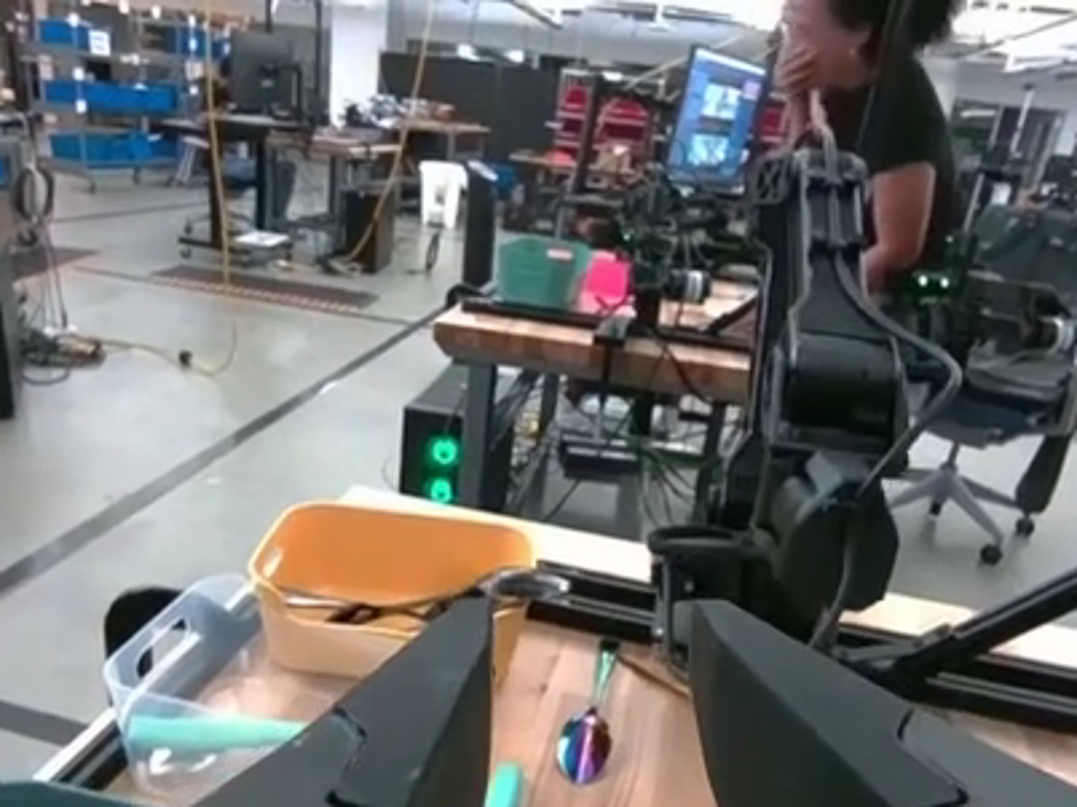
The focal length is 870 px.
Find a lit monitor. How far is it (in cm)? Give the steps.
Position in the image: (713, 113)
Edge pixels: (679, 112), (750, 127)
Apparent size = sqrt((750 - 679)^2 + (127 - 112)^2) = 73 px
Real size: about 23.5 cm
Depth = focal length * real size / apparent size = 870 * 23.5 / 73 = 280.1 cm
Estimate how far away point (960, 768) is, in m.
0.064
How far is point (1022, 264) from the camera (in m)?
2.708
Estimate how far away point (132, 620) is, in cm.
62.0
